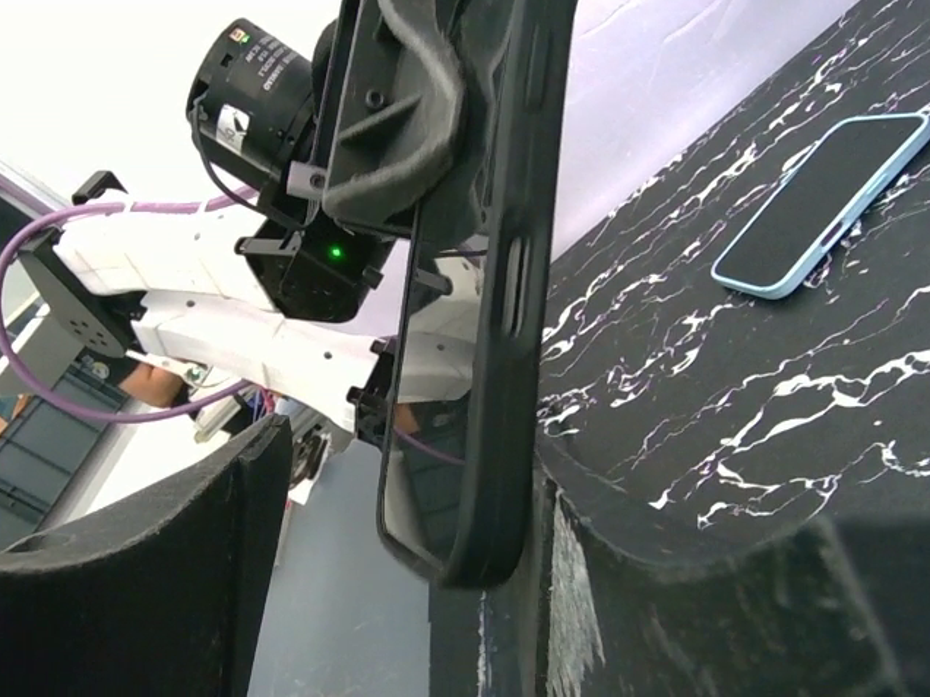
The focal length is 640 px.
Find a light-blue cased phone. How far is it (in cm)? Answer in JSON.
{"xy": [826, 200], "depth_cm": 42.4}
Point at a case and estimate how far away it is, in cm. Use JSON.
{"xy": [506, 259], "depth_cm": 10.9}
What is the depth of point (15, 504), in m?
2.140
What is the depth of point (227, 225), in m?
0.383
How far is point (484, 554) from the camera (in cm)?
10.5
